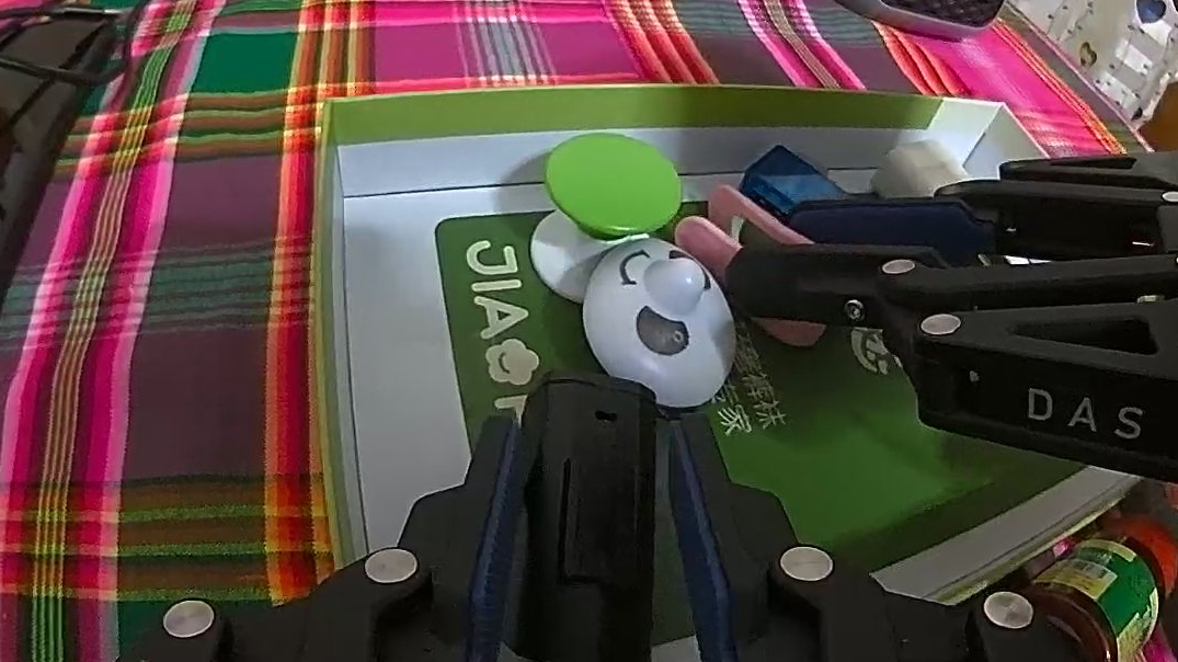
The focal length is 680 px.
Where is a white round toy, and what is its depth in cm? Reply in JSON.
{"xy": [659, 326], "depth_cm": 14.5}
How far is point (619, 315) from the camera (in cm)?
14.4
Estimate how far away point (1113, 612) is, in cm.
8.1
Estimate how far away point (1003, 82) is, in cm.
32.0
